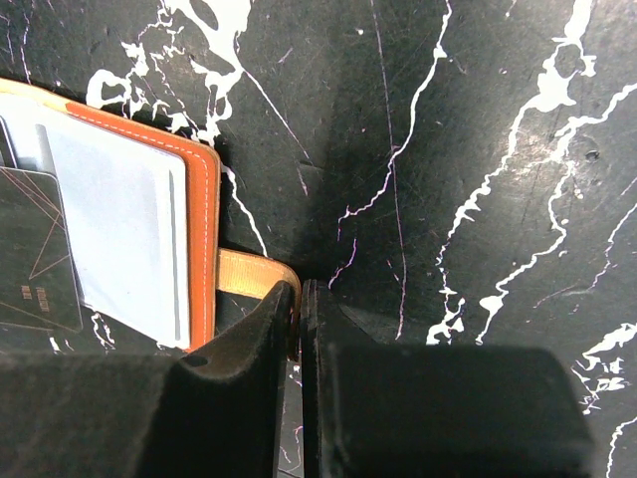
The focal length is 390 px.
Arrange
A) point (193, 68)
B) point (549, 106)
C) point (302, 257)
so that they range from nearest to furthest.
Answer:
point (549, 106) < point (193, 68) < point (302, 257)

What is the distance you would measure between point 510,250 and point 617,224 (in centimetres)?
2.8

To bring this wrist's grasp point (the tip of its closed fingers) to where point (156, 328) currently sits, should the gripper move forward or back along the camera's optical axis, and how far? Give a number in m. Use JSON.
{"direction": "forward", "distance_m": 0.026}

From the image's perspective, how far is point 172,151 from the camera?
12.6cm

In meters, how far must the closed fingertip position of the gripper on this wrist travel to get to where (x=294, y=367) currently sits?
0.054

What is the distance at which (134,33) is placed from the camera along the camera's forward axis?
0.382ft

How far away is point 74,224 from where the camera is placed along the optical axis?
0.156 metres

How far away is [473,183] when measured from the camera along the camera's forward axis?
0.370 feet

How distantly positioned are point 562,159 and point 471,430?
9.7 cm

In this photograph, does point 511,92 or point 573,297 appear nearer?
point 511,92

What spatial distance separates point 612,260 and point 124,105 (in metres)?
0.161

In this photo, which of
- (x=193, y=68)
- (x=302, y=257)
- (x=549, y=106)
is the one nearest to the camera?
(x=549, y=106)

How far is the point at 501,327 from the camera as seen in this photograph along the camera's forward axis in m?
0.137

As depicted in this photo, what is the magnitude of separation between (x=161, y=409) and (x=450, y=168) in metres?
0.101

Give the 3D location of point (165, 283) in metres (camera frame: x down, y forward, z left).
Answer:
(0.016, 0.156, 0.061)

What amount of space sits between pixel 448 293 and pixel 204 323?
0.099m

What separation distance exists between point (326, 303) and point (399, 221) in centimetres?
3.6

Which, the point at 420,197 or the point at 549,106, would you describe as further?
the point at 420,197

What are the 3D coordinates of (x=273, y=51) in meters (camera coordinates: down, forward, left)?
(-0.053, 0.108, 0.013)

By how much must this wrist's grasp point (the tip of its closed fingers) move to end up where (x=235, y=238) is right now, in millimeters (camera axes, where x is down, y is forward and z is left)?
(-18, 0, 24)

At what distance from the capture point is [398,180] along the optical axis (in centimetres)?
11.9

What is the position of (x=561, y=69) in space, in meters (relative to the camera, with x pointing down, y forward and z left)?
(-0.041, 0.092, -0.058)

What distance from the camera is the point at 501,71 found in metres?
0.096

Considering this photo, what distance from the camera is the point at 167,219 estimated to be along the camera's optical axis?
0.451 ft

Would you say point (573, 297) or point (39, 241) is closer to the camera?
point (573, 297)

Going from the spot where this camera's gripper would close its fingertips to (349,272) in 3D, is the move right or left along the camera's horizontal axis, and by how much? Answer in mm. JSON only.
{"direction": "right", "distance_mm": 19}

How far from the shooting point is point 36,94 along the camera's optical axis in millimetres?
133
